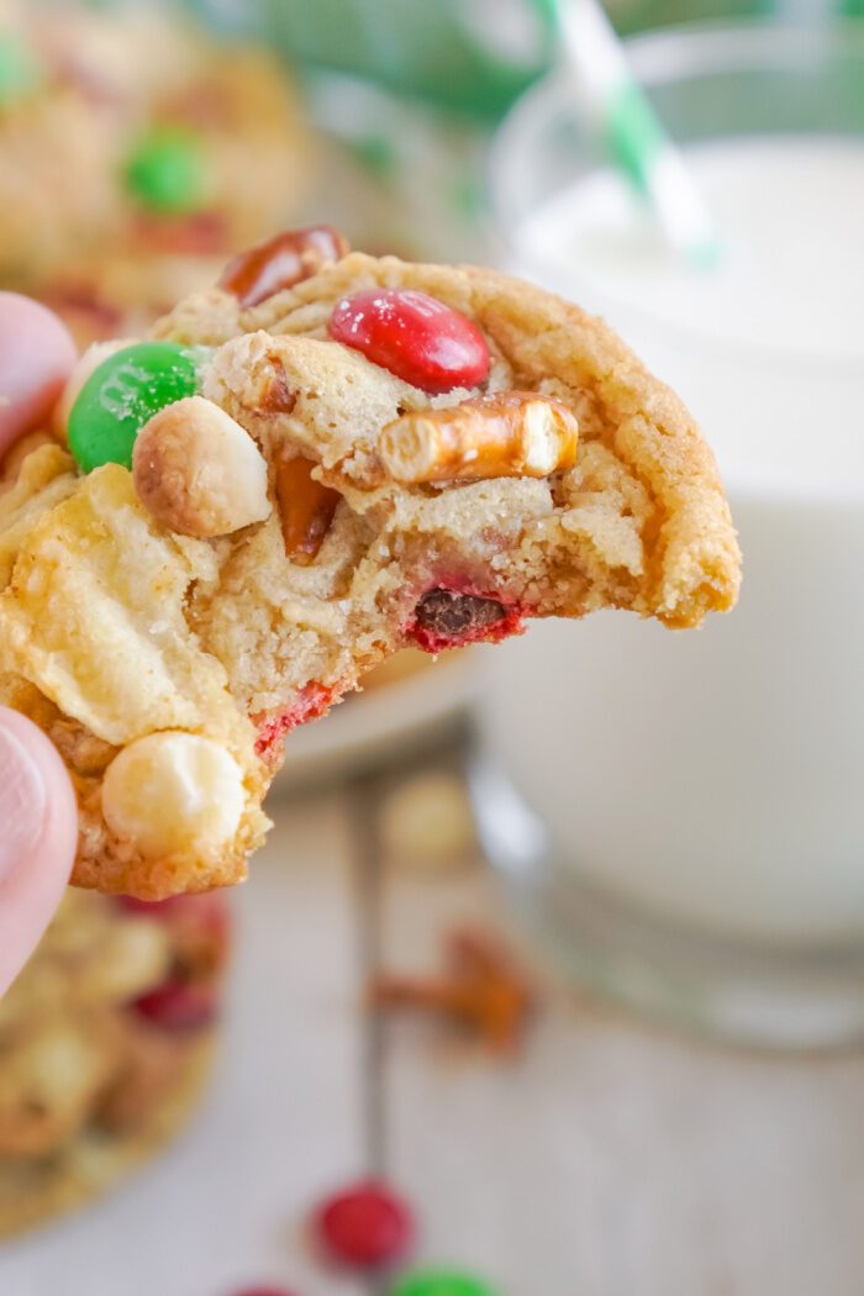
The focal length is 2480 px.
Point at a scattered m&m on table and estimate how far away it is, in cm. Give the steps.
Location: (364, 1226)
Edge pixels: (314, 1226), (414, 1226)
Apparent span = 414 - 314 = 100 px
Real span ≈ 1.2 cm
Depth = focal length · real span / apparent span = 2480 · 1.2 / 100 = 29.8 cm
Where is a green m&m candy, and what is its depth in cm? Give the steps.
Location: (128, 399)
Edge pixels: (73, 454), (188, 346)
Apparent span = √((188 - 73)² + (454 - 346)²) = 158 px
Real span ≈ 1.3 cm
Depth = focal length · real span / apparent span = 2480 · 1.3 / 158 = 20.4 cm
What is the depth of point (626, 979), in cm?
33.9
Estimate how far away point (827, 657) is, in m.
0.294
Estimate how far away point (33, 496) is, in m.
0.210
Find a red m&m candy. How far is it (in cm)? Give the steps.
Location: (414, 337)
Edge pixels: (335, 307), (489, 368)
Apparent span = √((489 - 335)² + (368 - 307)²) = 166 px
Real span ≈ 1.4 cm
Depth = focal length · real span / apparent span = 2480 · 1.4 / 166 = 20.9 cm
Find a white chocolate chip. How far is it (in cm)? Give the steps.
Location: (174, 795)
Edge pixels: (103, 789), (243, 801)
Apparent span = √((243 - 103)² + (801 - 789)²) = 141 px
Real span ≈ 1.1 cm
Depth = focal length · real span / apparent span = 2480 · 1.1 / 141 = 19.3 cm
